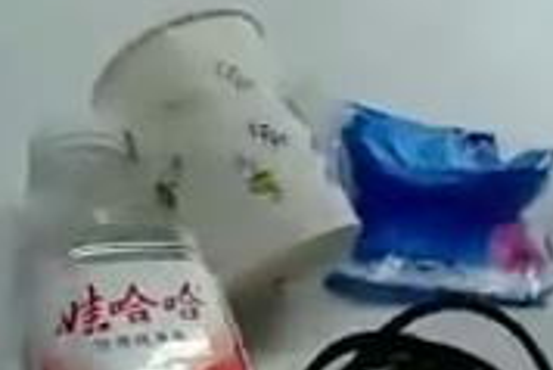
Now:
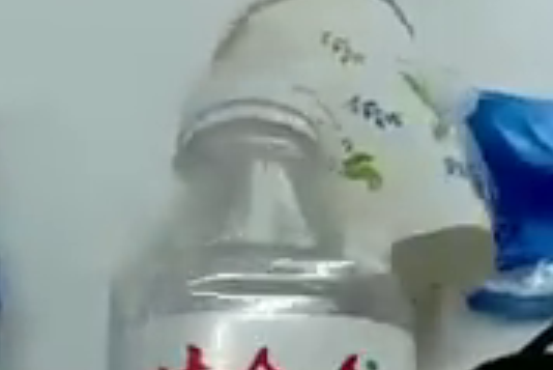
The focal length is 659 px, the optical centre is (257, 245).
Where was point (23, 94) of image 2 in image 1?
out of view
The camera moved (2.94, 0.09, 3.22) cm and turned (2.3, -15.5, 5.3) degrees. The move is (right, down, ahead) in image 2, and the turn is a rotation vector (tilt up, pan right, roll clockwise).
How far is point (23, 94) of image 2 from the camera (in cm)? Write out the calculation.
In image 1: out of view, so can't triangulate
Depth ≈ 24.0 cm
